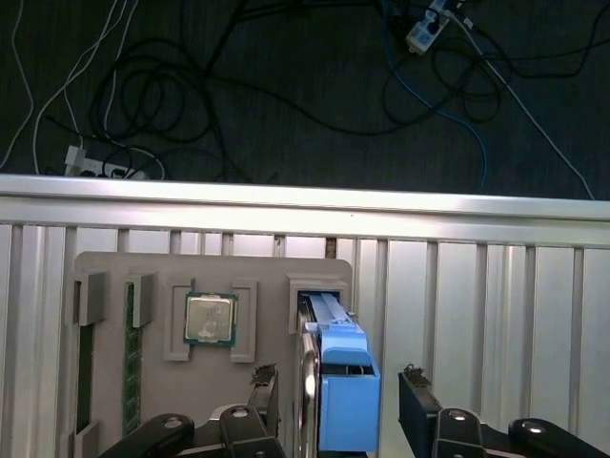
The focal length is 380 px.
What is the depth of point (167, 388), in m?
0.28
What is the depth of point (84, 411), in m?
0.27
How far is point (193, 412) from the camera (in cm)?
27.9
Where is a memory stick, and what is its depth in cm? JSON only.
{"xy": [131, 354], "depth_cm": 26.0}
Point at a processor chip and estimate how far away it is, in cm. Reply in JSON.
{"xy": [209, 318], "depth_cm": 26.7}
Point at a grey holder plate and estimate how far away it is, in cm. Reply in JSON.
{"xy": [257, 273], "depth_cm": 28.2}
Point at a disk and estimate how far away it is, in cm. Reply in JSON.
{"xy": [342, 385], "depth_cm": 13.1}
